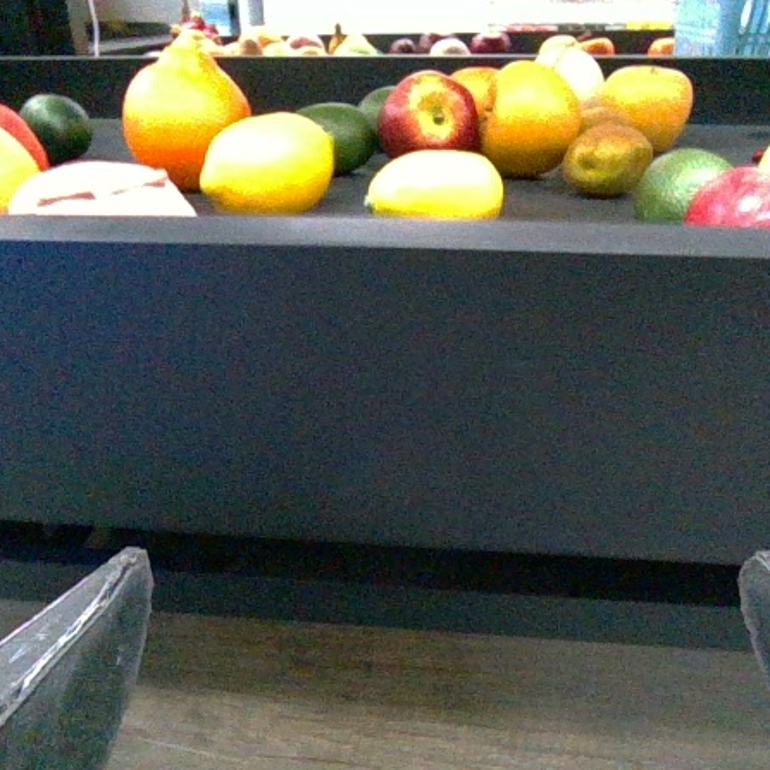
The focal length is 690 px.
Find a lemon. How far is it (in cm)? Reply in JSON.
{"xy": [434, 183], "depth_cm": 40.3}
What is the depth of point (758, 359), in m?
0.203
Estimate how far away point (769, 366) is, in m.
0.204
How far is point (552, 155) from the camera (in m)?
0.538
